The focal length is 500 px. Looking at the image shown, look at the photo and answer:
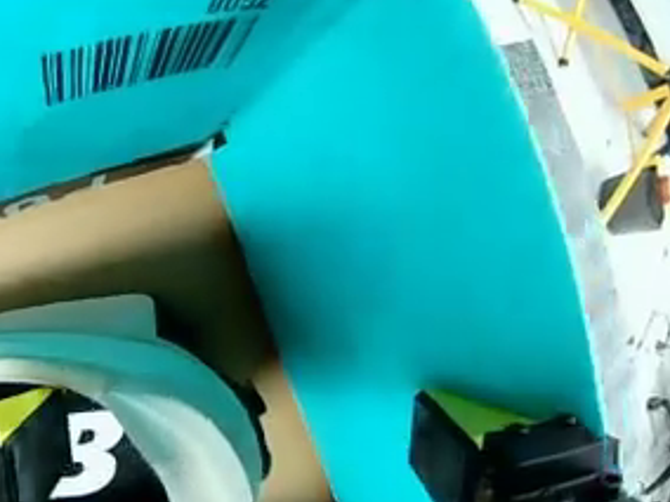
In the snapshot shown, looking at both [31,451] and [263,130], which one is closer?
[31,451]

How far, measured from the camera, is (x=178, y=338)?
0.608 ft

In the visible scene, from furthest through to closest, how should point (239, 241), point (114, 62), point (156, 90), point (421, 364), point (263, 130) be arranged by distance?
point (239, 241), point (263, 130), point (421, 364), point (156, 90), point (114, 62)

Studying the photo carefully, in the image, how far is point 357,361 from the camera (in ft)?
0.502

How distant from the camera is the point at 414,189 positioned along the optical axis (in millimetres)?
104

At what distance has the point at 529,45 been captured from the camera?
1.150ft

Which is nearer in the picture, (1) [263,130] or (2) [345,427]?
(1) [263,130]

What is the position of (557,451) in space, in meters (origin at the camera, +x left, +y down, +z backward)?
(-0.040, 0.035, -0.075)

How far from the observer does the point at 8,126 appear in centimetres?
8.3

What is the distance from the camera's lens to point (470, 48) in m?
0.078

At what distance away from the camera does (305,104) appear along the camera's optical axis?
0.123 metres

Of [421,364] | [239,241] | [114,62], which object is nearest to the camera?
[114,62]

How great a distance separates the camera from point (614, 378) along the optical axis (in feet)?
1.160

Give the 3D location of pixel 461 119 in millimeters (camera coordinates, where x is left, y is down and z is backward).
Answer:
(-23, -23, -86)

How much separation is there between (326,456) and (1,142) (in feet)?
0.580

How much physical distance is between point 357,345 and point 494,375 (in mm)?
55

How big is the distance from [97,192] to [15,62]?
0.404ft

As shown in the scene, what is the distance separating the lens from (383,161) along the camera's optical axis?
0.355 feet

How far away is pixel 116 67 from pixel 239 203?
10.6cm

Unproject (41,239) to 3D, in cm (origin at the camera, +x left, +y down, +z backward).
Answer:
(11.1, -0.3, -16.6)

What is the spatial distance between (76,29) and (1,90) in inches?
0.81

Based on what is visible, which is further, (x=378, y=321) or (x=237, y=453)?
(x=378, y=321)

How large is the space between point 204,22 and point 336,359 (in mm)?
118
